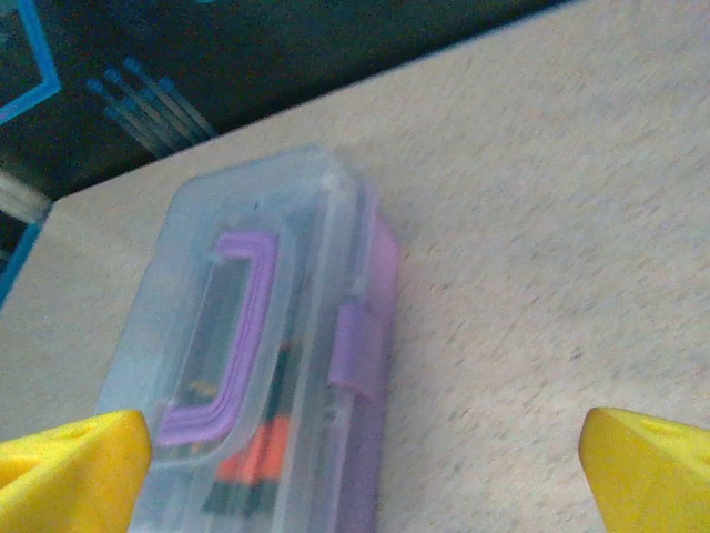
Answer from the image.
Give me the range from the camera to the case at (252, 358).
22.7 cm.
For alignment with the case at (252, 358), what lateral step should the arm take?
5.7 cm left.
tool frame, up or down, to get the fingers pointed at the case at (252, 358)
Down.
